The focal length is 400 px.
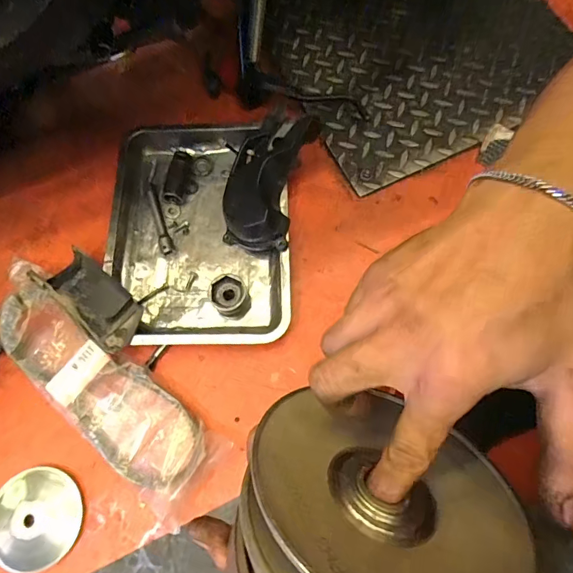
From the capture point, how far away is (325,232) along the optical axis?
0.612 metres

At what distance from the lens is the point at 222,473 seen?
20.39 inches

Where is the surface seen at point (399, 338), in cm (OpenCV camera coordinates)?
(5.1, 2.3, 18.5)

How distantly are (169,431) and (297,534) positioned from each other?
0.388m

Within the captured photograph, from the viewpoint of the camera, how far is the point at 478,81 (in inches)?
27.70

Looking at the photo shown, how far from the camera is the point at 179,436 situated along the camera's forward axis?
20.01 inches

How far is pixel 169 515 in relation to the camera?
48.5 centimetres

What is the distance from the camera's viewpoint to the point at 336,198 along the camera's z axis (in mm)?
634

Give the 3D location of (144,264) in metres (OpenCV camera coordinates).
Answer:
(-0.215, -0.033, 0.603)

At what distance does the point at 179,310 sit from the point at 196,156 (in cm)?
25.6

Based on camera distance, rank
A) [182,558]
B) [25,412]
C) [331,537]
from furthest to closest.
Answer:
[25,412] → [182,558] → [331,537]

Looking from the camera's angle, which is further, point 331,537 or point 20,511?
point 20,511

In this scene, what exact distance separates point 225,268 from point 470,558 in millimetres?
481

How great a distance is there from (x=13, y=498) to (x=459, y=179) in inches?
29.89

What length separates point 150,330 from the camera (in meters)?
0.569

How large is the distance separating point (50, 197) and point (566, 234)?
688 mm

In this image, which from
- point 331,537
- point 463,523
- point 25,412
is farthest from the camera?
point 25,412

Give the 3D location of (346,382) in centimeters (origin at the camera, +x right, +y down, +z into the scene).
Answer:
(2.8, 4.6, 19.4)

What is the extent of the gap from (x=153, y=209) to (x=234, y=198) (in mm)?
138

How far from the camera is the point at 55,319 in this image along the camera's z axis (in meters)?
0.547

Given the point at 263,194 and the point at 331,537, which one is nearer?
the point at 331,537

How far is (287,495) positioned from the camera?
18.2 cm
